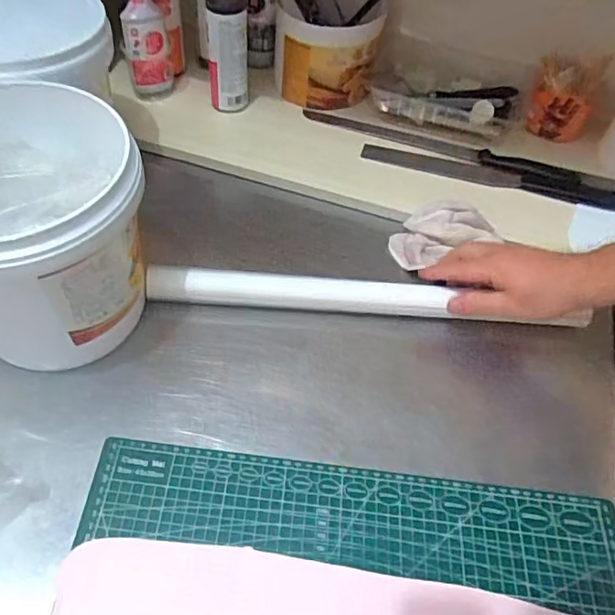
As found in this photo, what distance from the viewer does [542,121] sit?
79.6 centimetres

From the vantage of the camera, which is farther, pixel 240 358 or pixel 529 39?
pixel 529 39

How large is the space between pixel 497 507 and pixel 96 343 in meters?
0.387

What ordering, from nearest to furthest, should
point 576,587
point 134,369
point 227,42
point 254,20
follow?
point 576,587, point 134,369, point 227,42, point 254,20

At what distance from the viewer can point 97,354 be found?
52.3 centimetres

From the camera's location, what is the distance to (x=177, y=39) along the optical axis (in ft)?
2.515

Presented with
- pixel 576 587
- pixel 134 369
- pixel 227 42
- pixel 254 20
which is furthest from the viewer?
pixel 254 20

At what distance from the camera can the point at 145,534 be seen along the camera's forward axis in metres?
0.439

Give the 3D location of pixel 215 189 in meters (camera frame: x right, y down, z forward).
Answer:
(-0.124, -0.155, 0.733)

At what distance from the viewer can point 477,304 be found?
54.4cm

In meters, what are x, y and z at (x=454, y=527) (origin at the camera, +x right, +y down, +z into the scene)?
(0.122, 0.185, 0.468)

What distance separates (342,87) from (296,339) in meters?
0.404

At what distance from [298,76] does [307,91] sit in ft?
0.075

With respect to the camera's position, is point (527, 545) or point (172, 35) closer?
point (527, 545)

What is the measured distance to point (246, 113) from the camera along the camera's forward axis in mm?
783

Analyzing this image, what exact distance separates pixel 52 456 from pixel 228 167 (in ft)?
1.359

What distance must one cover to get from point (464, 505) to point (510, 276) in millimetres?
210

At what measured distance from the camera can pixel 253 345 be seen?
56.9 cm

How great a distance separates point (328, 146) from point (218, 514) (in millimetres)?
494

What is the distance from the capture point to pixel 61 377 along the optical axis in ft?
1.708

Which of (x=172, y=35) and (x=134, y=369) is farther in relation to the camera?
(x=172, y=35)

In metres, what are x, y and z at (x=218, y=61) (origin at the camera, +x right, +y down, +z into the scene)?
(-0.117, -0.316, 0.718)

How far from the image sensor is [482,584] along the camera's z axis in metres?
0.441
